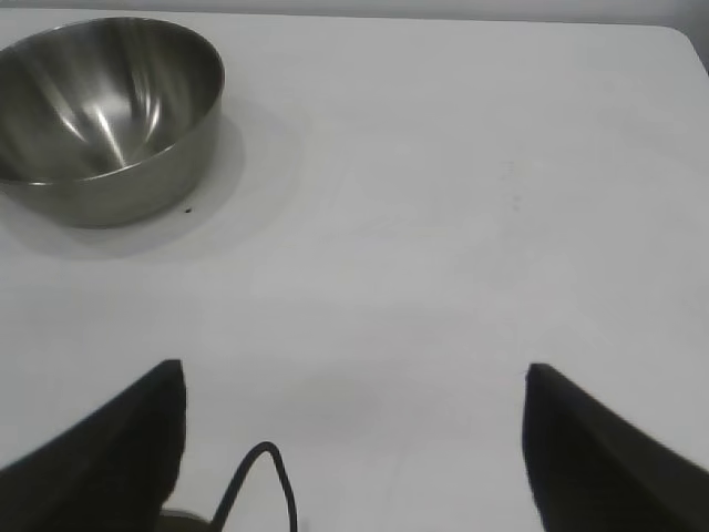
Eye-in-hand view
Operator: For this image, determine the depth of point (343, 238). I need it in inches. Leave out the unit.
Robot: 16.2
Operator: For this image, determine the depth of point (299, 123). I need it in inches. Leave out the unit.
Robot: 19.5
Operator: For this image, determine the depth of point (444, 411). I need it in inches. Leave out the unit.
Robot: 12.9
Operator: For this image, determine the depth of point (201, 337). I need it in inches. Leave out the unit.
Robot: 14.1
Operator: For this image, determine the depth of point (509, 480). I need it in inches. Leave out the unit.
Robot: 11.9
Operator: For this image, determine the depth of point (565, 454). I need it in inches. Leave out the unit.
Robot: 4.1
